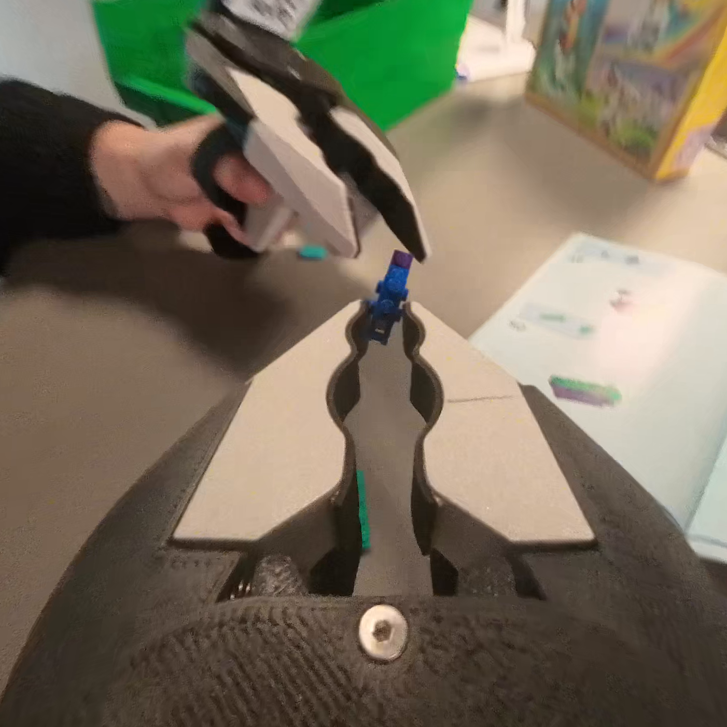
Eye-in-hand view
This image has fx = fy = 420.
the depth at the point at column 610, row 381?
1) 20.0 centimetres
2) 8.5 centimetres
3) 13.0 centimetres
1)
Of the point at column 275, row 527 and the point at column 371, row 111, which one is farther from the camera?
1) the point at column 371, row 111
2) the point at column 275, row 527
1)
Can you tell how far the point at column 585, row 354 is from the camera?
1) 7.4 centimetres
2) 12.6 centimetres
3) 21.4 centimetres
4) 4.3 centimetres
3)
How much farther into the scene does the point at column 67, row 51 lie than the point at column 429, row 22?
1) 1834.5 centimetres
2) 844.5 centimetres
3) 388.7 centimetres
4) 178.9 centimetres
4)
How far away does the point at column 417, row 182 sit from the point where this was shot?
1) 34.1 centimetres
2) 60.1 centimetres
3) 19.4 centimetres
1)
